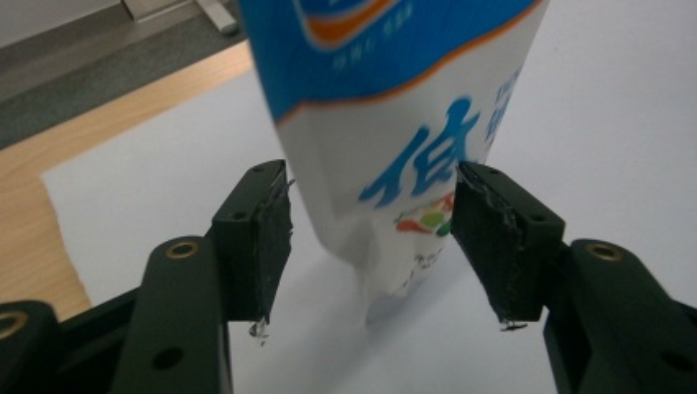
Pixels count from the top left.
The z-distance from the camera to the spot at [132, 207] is 214 mm.
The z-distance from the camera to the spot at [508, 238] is 82 mm.
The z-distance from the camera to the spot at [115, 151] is 234 mm.
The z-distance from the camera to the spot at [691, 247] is 199 mm.
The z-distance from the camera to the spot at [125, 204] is 215 mm.
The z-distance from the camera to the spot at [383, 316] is 182 mm.
